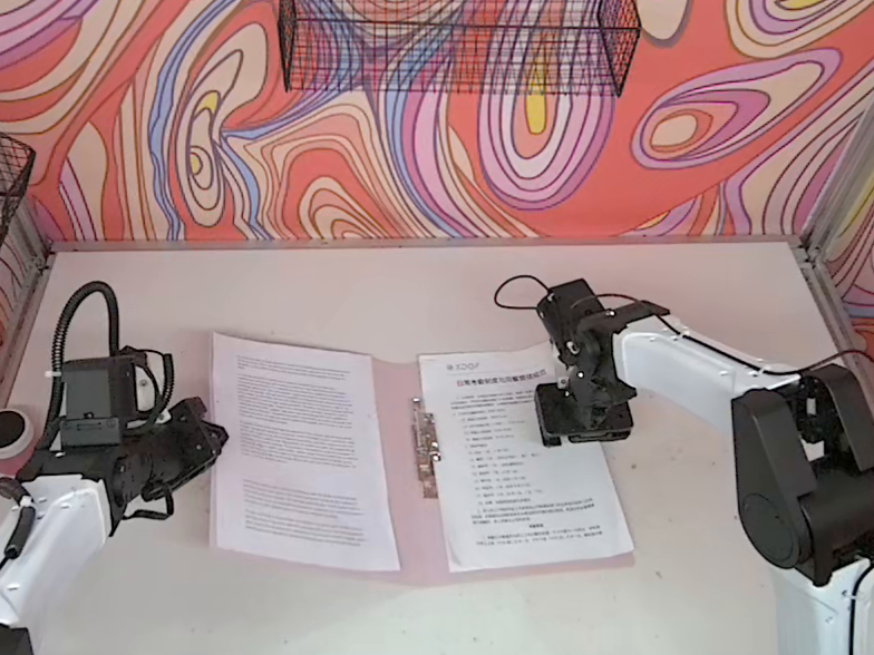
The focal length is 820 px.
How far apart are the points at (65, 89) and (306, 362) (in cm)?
47.9
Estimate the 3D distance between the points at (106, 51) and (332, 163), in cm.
32.9
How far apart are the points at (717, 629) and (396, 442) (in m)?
0.409
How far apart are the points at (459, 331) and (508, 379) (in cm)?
9.9
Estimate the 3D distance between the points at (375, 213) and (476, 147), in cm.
18.7
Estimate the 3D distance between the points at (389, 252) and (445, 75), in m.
0.295
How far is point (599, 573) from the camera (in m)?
0.905
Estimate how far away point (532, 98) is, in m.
1.110
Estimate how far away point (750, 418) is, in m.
0.569
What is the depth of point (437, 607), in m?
0.890
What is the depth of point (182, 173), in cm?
117.8
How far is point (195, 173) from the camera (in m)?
1.178
